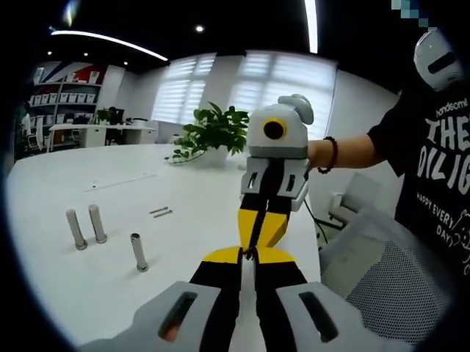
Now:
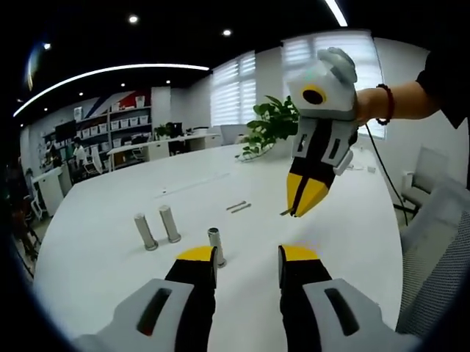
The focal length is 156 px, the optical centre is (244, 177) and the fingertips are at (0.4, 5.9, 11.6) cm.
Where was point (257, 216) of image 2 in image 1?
[178, 224]
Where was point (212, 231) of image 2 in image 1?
[134, 236]
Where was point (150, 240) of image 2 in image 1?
[80, 238]
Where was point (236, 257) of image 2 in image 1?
[157, 262]
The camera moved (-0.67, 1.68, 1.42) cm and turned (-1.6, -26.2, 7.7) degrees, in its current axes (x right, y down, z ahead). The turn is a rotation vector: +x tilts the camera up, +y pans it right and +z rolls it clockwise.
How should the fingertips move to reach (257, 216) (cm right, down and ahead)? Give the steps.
Same point in image 1: (178, 224)
Lens distortion: small
Without the rotation = (178, 224) rotated by (1.6, 26.2, -7.7) degrees = (259, 219)
Shift in y = 219 - 216 = 3 px, too small to triangulate
Depth by eye ≈ 31.4 cm
Right of the camera ≈ 2.7 cm
Down from the camera ≈ 8.0 cm
Offset = (right, down, depth) - fingertips = (2.7, 8.0, 31.4) - (0.4, 5.9, 11.6) = (2.3, 2.1, 19.8) cm
Between the fingers? no
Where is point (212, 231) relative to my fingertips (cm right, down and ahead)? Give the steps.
Same point in image 1: (134, 236)
Lens distortion: too large to triangulate
Depth by eye ≈ 18.0 cm
Right of the camera ≈ -3.9 cm
Down from the camera ≈ 6.6 cm
Offset = (right, down, depth) - fingertips = (-3.9, 6.6, 18.0) - (0.4, 5.9, 11.6) = (-4.3, 0.7, 6.4) cm
Between the fingers? no
